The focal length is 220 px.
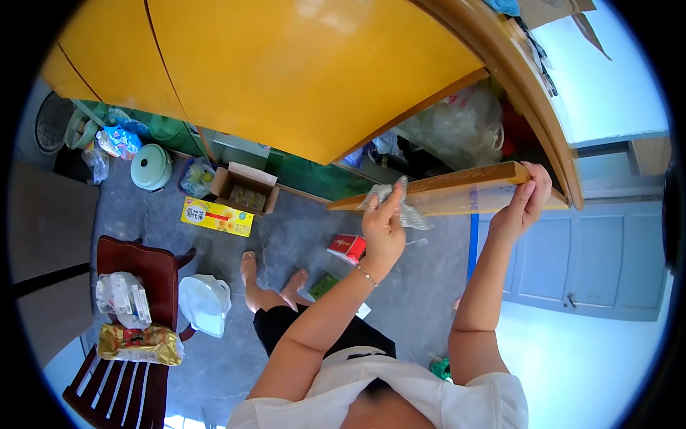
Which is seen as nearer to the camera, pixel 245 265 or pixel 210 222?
pixel 210 222

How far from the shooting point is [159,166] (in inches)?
29.15

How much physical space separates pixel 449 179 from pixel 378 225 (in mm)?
114

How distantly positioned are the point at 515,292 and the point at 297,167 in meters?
1.839

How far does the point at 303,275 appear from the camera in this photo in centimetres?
120.2

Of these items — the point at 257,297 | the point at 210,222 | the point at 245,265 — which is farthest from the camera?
the point at 245,265

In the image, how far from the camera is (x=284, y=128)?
855mm

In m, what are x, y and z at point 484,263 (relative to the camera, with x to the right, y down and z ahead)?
(0.197, 0.062, 0.262)

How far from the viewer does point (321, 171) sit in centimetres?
112.7

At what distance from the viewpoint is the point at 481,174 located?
19.4cm

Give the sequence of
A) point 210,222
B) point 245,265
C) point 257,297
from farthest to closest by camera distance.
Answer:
1. point 245,265
2. point 210,222
3. point 257,297

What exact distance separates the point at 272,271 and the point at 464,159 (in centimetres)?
108.5

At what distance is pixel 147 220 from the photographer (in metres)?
0.848

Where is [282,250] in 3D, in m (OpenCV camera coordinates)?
(-0.363, 0.181, 1.233)

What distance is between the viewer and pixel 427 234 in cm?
162.0

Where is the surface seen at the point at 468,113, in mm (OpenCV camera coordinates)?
(262, -224, 373)

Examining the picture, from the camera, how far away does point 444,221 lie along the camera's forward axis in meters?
1.605

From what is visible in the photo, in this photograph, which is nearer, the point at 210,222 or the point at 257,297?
the point at 257,297

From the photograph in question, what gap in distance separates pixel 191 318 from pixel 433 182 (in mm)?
1056

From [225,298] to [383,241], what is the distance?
0.922 meters

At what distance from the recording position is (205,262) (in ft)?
3.375

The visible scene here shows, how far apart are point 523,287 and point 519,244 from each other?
1.208 ft
